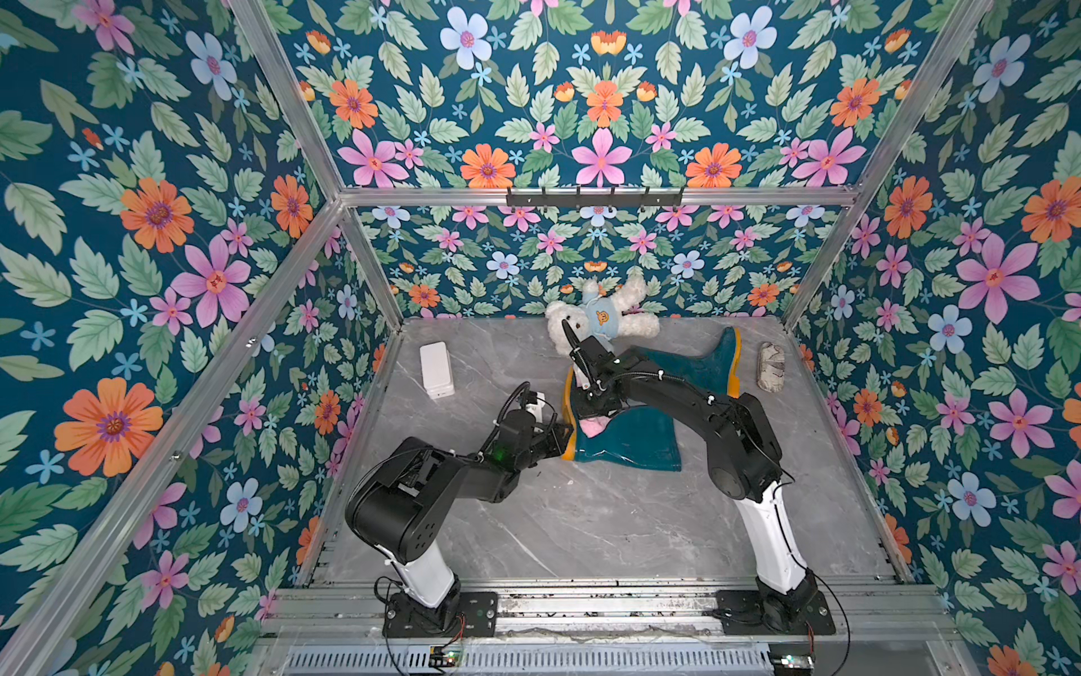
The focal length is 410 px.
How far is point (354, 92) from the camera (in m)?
0.80
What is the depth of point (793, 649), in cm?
72.1
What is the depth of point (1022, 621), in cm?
63.0
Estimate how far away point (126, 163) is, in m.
0.53
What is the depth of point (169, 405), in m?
0.58
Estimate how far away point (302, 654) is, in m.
0.72
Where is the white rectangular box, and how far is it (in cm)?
(436, 358), 107.5 cm
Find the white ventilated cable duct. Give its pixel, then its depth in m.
(295, 661), 0.713 m
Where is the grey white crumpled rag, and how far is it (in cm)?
(770, 363), 107.6 cm
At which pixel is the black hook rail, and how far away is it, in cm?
(612, 199), 93.5 cm
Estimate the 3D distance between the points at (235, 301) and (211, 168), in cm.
20.7
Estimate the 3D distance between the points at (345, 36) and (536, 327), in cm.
73.6
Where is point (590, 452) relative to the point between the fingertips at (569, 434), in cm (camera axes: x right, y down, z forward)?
4.6, 3.3, -3.0
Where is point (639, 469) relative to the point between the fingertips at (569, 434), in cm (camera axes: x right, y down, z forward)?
16.0, 7.8, -0.6
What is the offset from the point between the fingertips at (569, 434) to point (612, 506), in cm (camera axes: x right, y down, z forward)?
9.2, 14.2, -5.9
